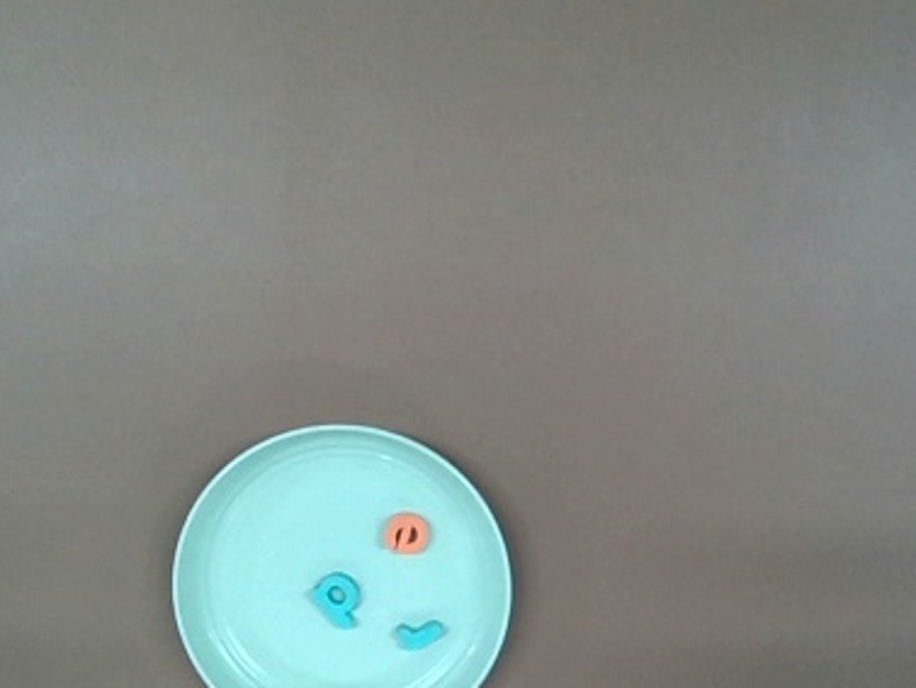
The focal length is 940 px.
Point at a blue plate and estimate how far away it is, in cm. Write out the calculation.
Location: (343, 630)
Edges: (173, 588), (511, 588)
Size in the image = 511 - 173 = 338 px
Actual size: about 19.9 cm
Distance from the camera = focal length * actual size / size in the image = 940 * 19.9 / 338 = 55.3 cm
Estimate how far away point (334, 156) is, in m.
0.534
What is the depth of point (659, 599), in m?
0.574
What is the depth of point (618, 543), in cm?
56.9
